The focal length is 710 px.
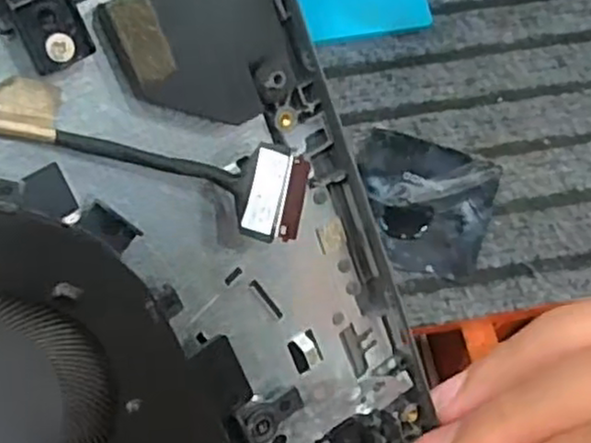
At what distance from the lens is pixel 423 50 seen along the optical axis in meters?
0.441

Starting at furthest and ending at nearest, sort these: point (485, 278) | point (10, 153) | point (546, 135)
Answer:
point (546, 135) > point (485, 278) > point (10, 153)

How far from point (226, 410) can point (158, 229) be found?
1.53 inches

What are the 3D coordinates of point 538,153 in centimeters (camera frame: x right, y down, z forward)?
(13.7, -3.8, 40.8)

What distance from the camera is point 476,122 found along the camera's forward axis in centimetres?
41.7

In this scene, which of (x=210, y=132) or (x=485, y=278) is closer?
(x=210, y=132)

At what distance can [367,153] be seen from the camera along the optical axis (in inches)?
16.04

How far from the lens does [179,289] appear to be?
13.7cm

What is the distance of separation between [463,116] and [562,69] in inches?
2.82

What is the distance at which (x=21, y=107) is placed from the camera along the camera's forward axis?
0.375 ft

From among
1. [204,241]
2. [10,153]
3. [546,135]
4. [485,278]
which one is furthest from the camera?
[546,135]

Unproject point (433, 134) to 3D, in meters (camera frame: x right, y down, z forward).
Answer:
(0.079, -0.050, 0.413)

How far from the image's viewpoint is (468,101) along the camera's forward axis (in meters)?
0.424

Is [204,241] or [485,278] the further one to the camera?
[485,278]

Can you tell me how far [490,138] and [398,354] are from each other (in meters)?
0.266

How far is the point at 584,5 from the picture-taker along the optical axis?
1.500 feet

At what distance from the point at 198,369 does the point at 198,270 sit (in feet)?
0.062

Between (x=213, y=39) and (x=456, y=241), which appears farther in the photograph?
(x=456, y=241)

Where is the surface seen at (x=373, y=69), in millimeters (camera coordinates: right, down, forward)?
(47, -92, 434)

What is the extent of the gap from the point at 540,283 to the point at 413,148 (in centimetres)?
10.1

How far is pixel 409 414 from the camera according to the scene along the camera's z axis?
17.4cm

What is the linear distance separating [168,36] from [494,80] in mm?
347

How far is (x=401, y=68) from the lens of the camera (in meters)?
0.435
